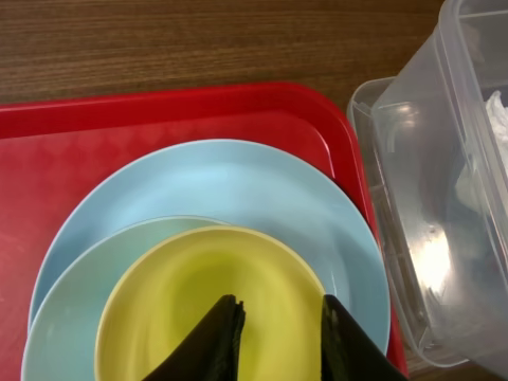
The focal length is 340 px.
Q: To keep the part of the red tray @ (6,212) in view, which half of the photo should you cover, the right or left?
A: right
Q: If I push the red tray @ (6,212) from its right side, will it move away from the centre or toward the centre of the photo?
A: away from the centre
